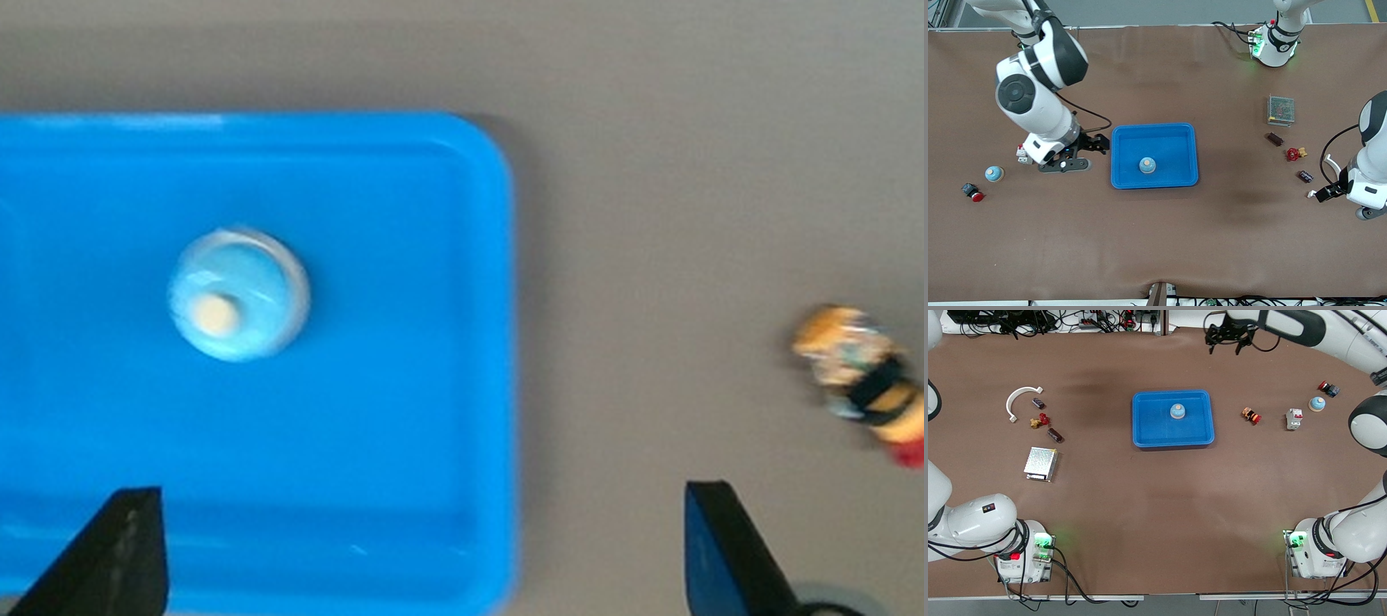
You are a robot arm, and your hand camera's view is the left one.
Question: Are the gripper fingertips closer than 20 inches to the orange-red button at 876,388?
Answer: Yes

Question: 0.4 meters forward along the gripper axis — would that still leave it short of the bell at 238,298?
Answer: No

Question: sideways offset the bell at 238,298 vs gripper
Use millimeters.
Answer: It's 102 millimeters left.

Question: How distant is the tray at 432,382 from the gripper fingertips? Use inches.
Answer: 11.6 inches.

